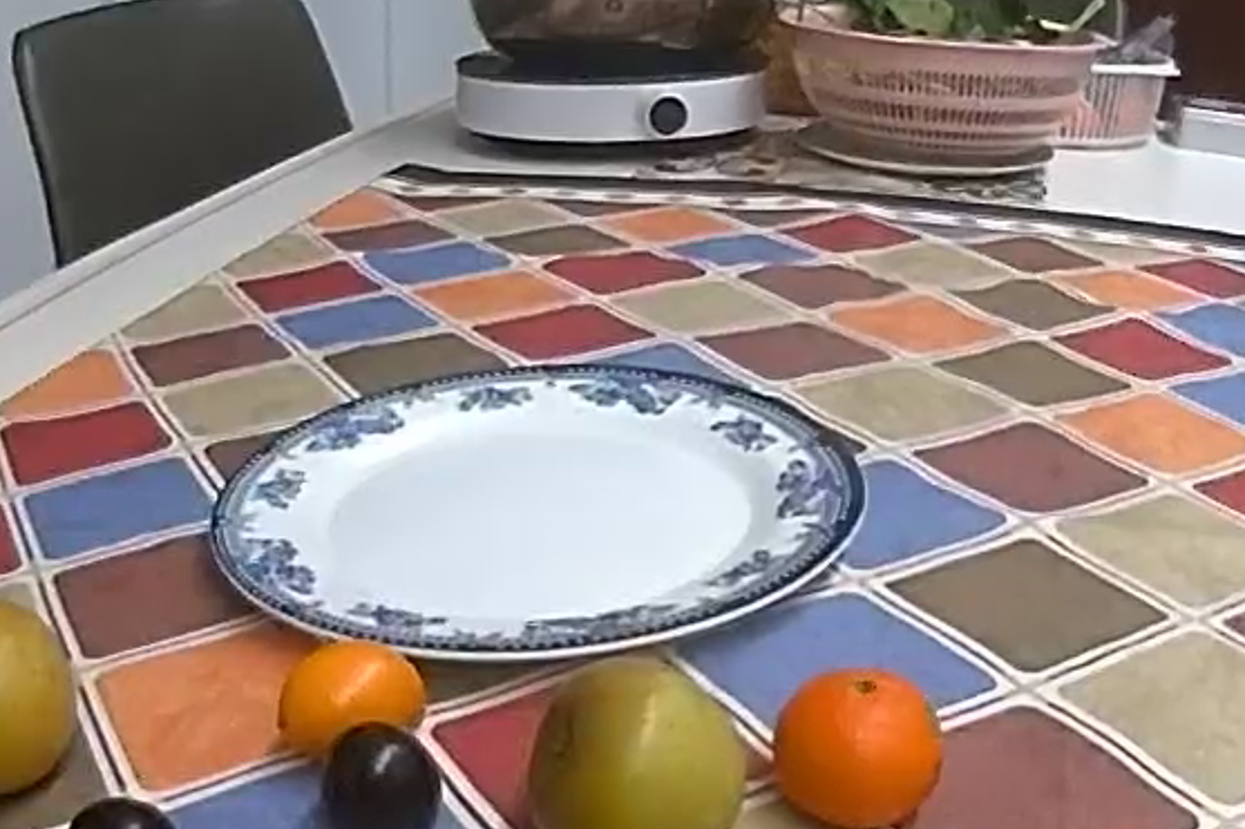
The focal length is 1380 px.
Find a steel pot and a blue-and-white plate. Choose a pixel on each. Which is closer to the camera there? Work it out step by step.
Steel pot: at (656, 7), depth ≈ 93.1 cm
Blue-and-white plate: at (544, 512), depth ≈ 46.9 cm
Compare the depths: 46.9 < 93.1
Closer: blue-and-white plate
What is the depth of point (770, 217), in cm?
84.3
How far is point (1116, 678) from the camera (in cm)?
39.6
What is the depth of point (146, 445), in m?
0.52
